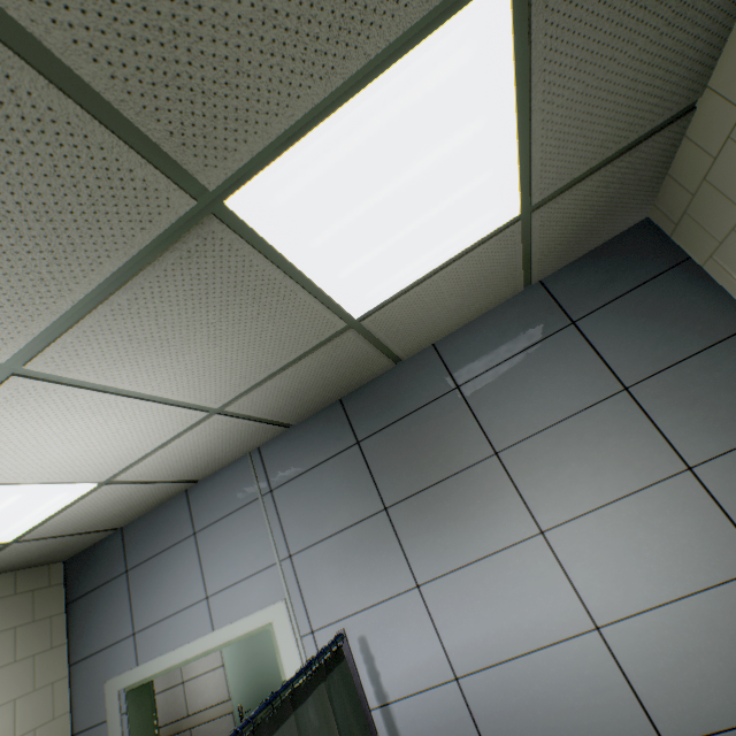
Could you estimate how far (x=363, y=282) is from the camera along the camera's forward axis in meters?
1.72

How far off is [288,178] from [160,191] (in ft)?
1.19

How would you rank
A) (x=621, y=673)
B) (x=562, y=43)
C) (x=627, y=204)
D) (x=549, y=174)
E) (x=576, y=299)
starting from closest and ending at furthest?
(x=562, y=43)
(x=549, y=174)
(x=621, y=673)
(x=627, y=204)
(x=576, y=299)

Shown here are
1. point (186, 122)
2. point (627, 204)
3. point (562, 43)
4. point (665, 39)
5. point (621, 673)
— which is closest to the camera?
point (186, 122)

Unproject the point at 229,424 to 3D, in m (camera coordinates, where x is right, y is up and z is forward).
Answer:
(-0.92, -0.38, 2.45)

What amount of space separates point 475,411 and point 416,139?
5.48 feet

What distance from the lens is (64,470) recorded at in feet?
6.91

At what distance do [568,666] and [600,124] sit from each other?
8.35ft

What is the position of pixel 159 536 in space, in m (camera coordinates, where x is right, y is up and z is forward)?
(-1.80, -1.45, 3.17)

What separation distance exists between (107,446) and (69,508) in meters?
0.97

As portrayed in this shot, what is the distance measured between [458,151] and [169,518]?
3452 millimetres

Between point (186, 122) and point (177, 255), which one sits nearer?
point (186, 122)

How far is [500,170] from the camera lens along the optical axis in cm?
146

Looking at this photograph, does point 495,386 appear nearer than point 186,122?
No

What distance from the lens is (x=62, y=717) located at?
301 cm

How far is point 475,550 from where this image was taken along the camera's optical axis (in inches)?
86.4

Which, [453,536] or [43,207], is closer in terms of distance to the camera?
[43,207]

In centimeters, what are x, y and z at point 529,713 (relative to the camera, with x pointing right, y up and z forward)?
(84, -179, 191)

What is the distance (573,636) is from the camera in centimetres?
192

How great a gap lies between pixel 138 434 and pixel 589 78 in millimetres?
2603

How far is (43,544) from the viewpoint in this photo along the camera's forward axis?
9.69ft

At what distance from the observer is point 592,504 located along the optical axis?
203cm

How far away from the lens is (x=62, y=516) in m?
2.64
